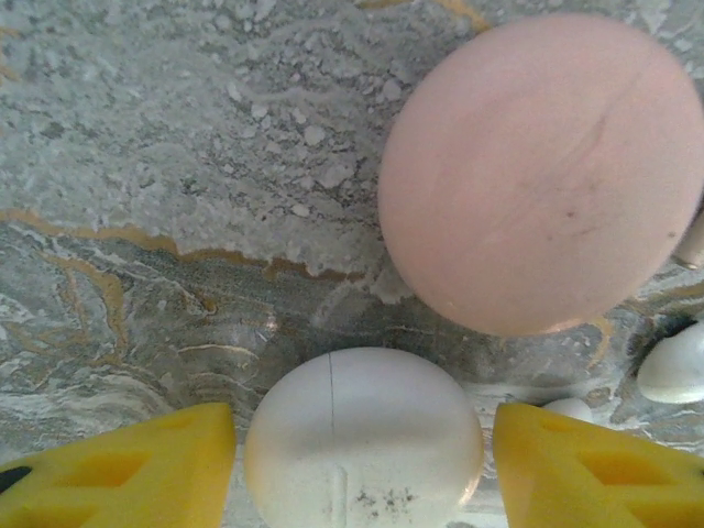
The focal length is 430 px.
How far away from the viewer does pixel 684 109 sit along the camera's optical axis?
0.190ft

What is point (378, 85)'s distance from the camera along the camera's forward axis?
0.229 ft

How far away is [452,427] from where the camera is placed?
3.04 inches

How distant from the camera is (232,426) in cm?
9.1

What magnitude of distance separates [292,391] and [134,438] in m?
0.027

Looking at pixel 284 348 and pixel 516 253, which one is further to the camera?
pixel 284 348

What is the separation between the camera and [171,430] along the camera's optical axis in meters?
0.074

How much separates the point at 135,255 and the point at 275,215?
27mm

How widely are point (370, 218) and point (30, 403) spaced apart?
8.2 centimetres

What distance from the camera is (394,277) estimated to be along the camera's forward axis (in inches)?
3.38

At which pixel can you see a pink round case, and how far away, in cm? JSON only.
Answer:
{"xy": [546, 172], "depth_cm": 5.7}

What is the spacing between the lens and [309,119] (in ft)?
0.234

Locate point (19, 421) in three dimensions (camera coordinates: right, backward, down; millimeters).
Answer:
(-74, -93, 34)

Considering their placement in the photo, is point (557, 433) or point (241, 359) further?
point (241, 359)

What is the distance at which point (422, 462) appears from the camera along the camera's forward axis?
0.076 metres

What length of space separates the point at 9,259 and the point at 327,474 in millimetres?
69

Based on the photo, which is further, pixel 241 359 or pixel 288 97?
pixel 241 359

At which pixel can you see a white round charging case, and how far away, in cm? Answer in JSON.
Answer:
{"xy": [363, 414], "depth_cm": 7.4}

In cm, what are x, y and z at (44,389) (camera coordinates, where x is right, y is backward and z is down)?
(-6.6, -9.0, 2.6)
